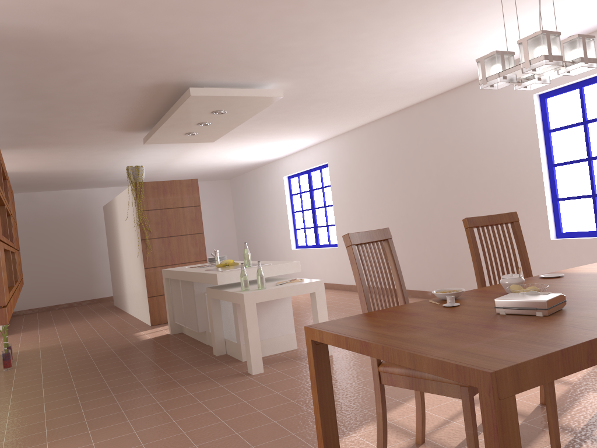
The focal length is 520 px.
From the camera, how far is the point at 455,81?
223 inches

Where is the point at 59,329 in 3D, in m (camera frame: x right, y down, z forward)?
(-3.65, 1.61, 7.90)

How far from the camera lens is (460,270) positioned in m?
6.18

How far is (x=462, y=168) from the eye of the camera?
5987mm

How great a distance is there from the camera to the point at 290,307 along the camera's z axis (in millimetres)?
4789

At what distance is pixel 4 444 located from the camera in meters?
3.18

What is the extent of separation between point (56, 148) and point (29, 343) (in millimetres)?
2610

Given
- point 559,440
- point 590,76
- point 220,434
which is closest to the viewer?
point 559,440

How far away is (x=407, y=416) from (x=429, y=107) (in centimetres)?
440

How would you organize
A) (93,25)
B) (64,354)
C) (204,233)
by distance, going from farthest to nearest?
(204,233), (64,354), (93,25)

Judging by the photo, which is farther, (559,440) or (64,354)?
(64,354)

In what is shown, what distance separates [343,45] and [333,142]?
4329 mm

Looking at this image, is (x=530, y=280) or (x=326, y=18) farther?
(x=326, y=18)

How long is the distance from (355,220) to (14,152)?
4.83 meters

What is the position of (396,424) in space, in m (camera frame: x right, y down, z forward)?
(0.53, 1.08, 2.78)

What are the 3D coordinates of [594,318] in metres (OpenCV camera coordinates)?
(0.89, 0.28, 1.55)

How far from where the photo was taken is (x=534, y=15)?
12.8 feet

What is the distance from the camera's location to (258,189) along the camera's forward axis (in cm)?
1128

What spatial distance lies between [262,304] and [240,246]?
26.3 feet

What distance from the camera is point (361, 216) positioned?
789cm

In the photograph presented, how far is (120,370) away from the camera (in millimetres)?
4748

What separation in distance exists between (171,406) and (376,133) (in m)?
4.99

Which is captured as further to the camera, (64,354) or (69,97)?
(64,354)
